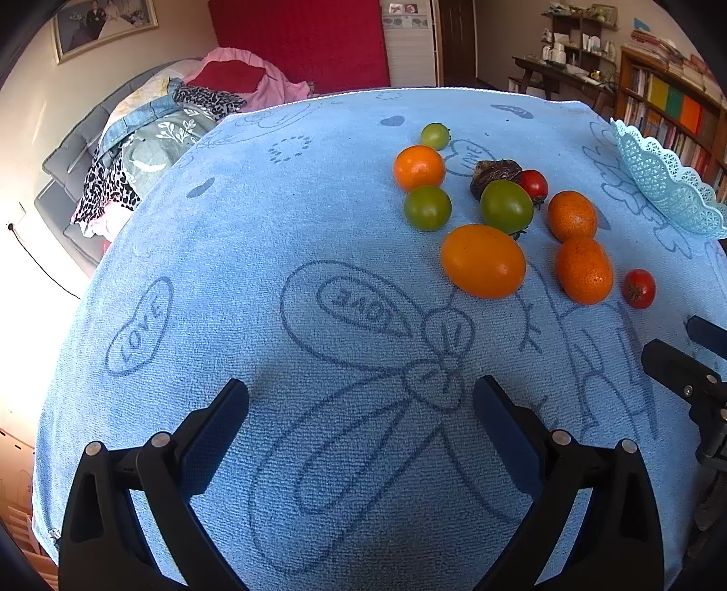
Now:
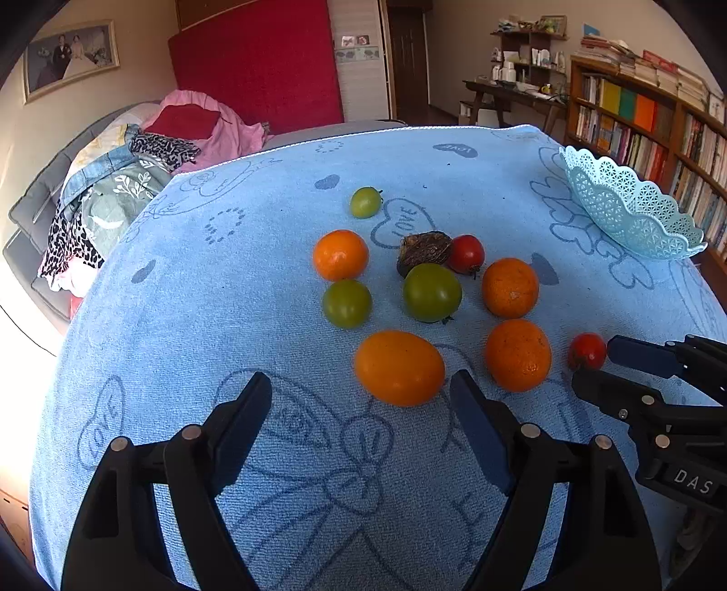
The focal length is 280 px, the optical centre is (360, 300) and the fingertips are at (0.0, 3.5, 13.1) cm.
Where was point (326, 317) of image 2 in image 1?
[406, 220]
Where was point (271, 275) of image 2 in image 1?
[345, 186]
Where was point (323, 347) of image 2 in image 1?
[402, 245]
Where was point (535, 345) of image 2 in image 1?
[602, 257]
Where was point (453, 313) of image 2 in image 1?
[525, 228]
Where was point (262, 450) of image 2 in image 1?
[336, 338]
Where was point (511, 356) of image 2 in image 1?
[582, 262]
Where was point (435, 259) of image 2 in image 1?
[509, 179]
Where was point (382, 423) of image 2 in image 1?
[464, 316]
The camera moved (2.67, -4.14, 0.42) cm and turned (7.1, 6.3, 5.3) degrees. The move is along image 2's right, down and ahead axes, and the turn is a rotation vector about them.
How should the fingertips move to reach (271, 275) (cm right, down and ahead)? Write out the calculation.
In image 1: (345, 186)
Lens distortion: too large to triangulate
Depth by eye ≈ 20.8 cm
Right of the camera ≈ -6.9 cm
Down from the camera ≈ -1.9 cm
From the fingertips = (right, down, depth) - fingertips = (-6.9, -1.9, 20.8) - (0.0, 3.5, 13.1) = (-6.9, -5.4, 7.7) cm
Between the fingers? no
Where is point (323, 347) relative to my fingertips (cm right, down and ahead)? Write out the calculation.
In image 1: (402, 245)
Lens distortion: small
With the camera's turn undone = (402, 245) rotated by (-7.1, -6.3, -5.3) degrees = (367, 279)
Parallax in y = 279 - 347 = -68 px
Pixels from centre = 279 - 300 = -21 px
Depth = (focal length · move down - pixels from centre · move ahead) / parallax = (280 · (-4.14) - (-21) · 0.42) / (-68) = (-1159.2 - (-8.82)) / (-68) = -1150.38 / (-68) = 16.9 cm
Right of the camera = (x - centre x) · depth / focal length = (323 - 360) · 16.9 / 280 = -2.2 cm
Down from the camera = (y - centre y) · depth / focal length = (347 - 300) · 16.9 / 280 = 2.8 cm
From the fingertips = (right, down, depth) - fingertips = (-2.2, 2.8, 16.9) - (0.0, 3.5, 13.1) = (-2.2, -0.7, 3.8) cm
Between the fingers? no
